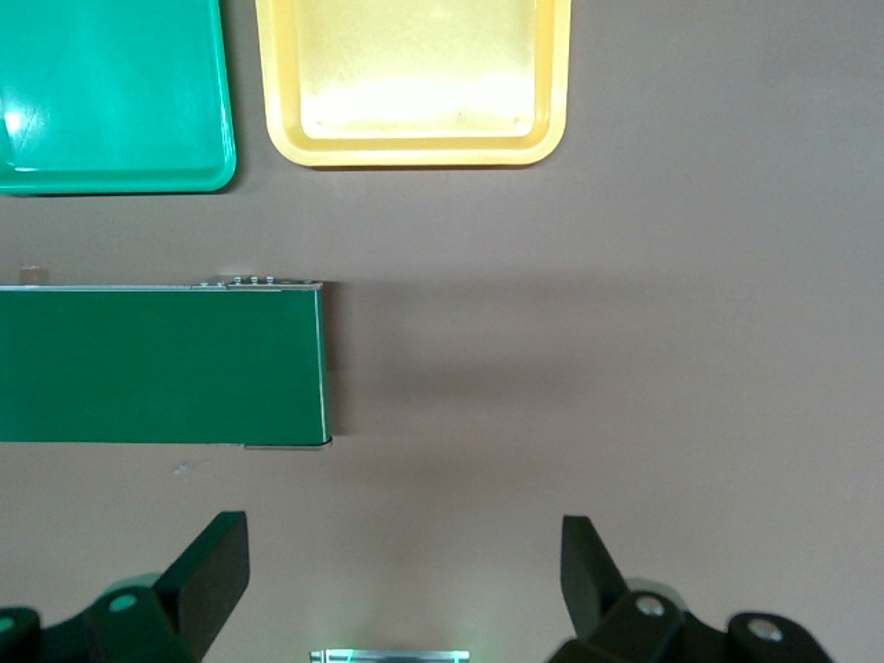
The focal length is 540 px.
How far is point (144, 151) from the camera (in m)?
0.504
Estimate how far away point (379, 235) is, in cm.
52.4
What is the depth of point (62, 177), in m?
0.503
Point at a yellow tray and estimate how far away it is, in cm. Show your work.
Pixel: (376, 82)
Edges: (264, 83), (567, 83)
Apparent span = 567 - 264 = 303 px
Physical span ≈ 26.5 cm
Distance = focal length × physical span / apparent span = 540 × 26.5 / 303 = 47.2 cm
